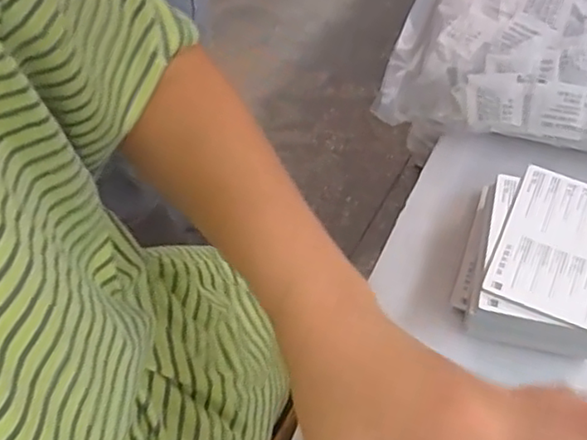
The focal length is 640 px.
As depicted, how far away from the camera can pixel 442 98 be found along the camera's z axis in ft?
1.615

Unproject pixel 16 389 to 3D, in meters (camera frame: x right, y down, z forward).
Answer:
(-0.085, 0.053, 0.235)

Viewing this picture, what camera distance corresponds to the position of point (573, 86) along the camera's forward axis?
0.435 meters

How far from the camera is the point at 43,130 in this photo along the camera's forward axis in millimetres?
280

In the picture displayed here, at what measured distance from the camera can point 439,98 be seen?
49.4cm

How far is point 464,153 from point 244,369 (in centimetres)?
23.2

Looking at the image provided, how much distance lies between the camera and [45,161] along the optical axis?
0.943 ft

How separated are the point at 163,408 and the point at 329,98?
1303 millimetres

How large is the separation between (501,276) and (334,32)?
143.2cm

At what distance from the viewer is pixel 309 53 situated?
1688 mm

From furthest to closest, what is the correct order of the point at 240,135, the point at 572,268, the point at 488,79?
the point at 488,79 → the point at 572,268 → the point at 240,135

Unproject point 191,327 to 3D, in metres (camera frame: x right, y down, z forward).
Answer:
(-0.054, 0.060, 0.397)

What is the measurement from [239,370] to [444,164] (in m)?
0.217

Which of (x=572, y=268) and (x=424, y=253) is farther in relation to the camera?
(x=424, y=253)

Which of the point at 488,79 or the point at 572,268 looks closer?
the point at 572,268

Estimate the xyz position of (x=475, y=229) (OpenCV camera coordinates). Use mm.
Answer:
(134, 7, 457)

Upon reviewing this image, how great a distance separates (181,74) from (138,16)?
0.040 m

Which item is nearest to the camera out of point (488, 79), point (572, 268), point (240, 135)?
point (240, 135)

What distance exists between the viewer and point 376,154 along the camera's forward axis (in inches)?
58.40

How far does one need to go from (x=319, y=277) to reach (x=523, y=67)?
0.882 ft

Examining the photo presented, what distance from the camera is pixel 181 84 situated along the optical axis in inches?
13.86

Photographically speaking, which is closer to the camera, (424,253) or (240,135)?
(240,135)

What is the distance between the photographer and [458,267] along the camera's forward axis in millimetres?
453
